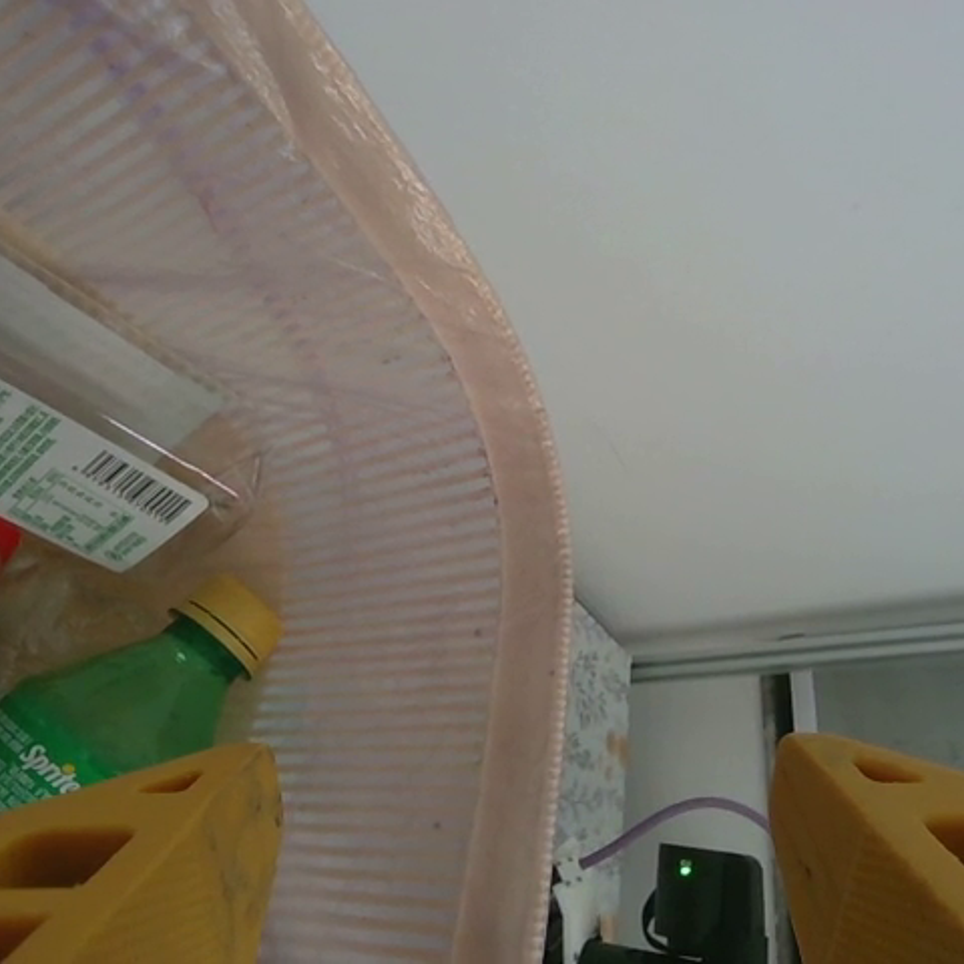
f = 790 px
Q: To land on the bin near (185,159), should the yellow cap near (221,607) move up or down on screen?
A: up
Q: Looking at this photo, which direction (right or left) should the gripper shift to avoid the yellow-capped green bottle?
A: right
Q: Which lateral direction increases the gripper's distance from the bin near (185,159)?
A: right
Q: State whether the fingertips appear to the right or left of the yellow cap near (221,607) in the image.
A: right
